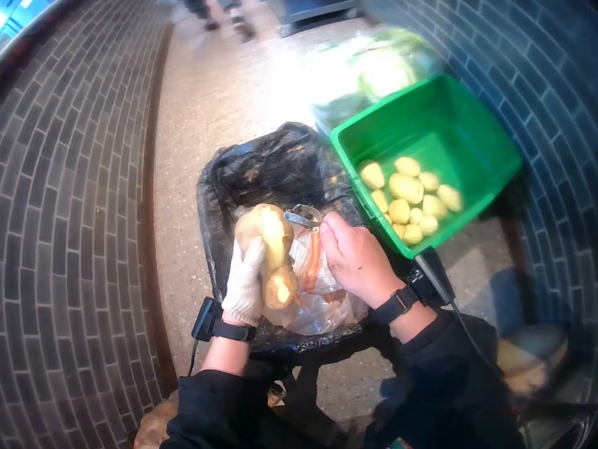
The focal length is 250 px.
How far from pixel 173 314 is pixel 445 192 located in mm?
1138

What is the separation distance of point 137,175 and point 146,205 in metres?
0.16

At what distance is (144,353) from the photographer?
2.397ft

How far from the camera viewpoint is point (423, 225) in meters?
0.69

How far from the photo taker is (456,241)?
76.4 centimetres

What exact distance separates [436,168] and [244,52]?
1284 millimetres

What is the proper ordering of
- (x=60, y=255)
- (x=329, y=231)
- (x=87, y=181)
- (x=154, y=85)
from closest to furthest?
(x=329, y=231) < (x=60, y=255) < (x=87, y=181) < (x=154, y=85)

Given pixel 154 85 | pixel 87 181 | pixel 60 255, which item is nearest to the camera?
pixel 60 255

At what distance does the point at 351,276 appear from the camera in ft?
0.91

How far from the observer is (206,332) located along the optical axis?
12.88 inches

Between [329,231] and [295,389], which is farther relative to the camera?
[295,389]

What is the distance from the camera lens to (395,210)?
743 millimetres

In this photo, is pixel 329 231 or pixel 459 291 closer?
pixel 329 231

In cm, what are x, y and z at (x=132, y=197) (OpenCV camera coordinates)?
(-73.6, -11.8, 93.0)

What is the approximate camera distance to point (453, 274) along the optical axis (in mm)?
743

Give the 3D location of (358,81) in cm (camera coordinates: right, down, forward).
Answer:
(20.3, -45.9, 70.0)

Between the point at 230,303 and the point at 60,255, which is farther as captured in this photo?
the point at 60,255

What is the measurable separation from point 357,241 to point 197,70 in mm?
1602

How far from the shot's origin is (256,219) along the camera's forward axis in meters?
0.33

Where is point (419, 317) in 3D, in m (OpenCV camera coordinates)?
(0.140, 0.106, 0.251)

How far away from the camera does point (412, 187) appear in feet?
2.44

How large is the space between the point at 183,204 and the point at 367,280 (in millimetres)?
959

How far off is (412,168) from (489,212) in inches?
15.17
